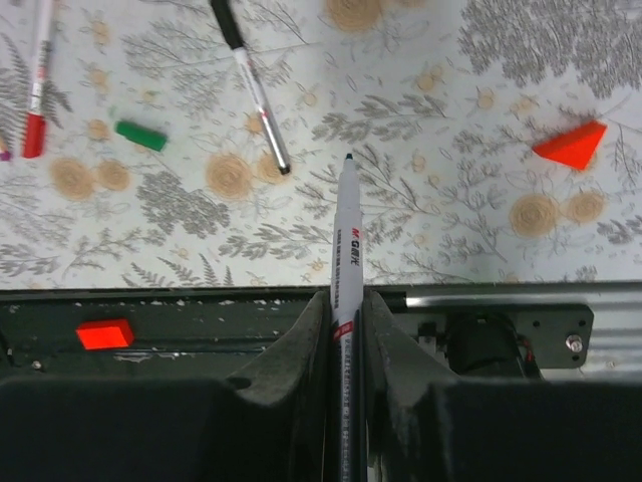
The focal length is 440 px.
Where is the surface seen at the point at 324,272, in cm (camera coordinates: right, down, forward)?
(0.4, 3.0, 40.6)

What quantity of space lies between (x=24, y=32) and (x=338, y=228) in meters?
0.353

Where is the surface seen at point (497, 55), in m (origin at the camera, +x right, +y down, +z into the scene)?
(0.128, -0.135, 0.308)

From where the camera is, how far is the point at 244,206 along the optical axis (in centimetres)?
39.0

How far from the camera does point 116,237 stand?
424 mm

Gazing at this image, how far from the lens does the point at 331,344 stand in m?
0.122

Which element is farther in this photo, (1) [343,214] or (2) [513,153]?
(2) [513,153]

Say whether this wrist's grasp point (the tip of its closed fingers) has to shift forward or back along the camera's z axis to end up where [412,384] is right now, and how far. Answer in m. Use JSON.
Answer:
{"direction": "back", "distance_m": 0.077}

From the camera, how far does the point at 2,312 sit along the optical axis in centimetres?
48.4

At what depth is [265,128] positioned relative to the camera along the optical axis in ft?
1.144

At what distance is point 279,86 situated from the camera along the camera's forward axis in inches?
13.49

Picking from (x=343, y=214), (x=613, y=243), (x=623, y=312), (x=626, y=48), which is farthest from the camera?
(x=623, y=312)

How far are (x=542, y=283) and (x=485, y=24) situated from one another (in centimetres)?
22.4

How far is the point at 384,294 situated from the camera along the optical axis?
0.408 m

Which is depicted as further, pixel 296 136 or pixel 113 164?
pixel 113 164

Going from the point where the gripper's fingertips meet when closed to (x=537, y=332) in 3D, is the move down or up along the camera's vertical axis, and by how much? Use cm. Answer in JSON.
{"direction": "down", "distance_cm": 6.6}

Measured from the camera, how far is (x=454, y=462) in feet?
0.108

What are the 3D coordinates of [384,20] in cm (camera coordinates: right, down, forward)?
(4.6, -15.9, 31.1)

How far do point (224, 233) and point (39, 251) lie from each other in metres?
0.195

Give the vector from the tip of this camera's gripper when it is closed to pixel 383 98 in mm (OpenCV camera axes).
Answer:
(40, -130, 184)

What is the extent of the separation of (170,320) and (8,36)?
27.9cm

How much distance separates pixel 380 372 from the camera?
80mm

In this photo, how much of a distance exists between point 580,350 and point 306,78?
346mm

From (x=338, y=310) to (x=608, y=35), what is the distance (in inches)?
11.96

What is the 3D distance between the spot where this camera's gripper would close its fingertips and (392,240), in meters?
0.240

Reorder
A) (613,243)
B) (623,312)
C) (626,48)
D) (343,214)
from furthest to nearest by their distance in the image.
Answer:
1. (623,312)
2. (613,243)
3. (626,48)
4. (343,214)

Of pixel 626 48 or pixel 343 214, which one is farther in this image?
pixel 626 48
